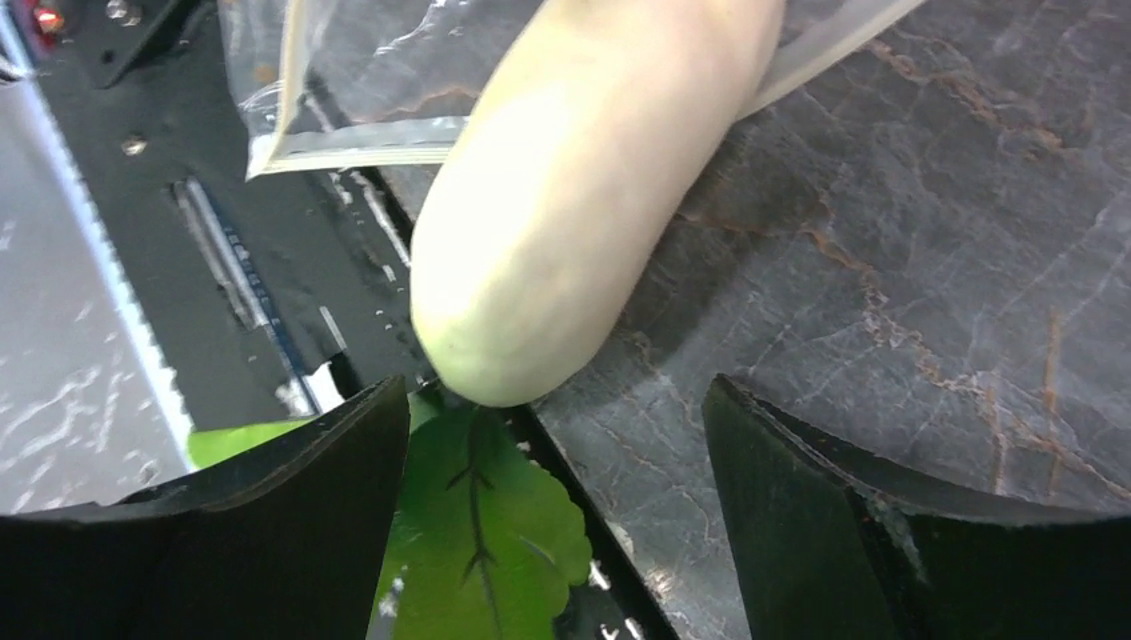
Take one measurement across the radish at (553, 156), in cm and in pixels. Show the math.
Actual size ≈ 4.7 cm
Opposite edges: (475, 109), (665, 224)
Size in pixels = sqrt((665 - 475)^2 + (224 - 109)^2) = 222 px
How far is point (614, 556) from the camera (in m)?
0.16
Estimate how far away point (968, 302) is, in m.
0.13
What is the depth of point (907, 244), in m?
0.14
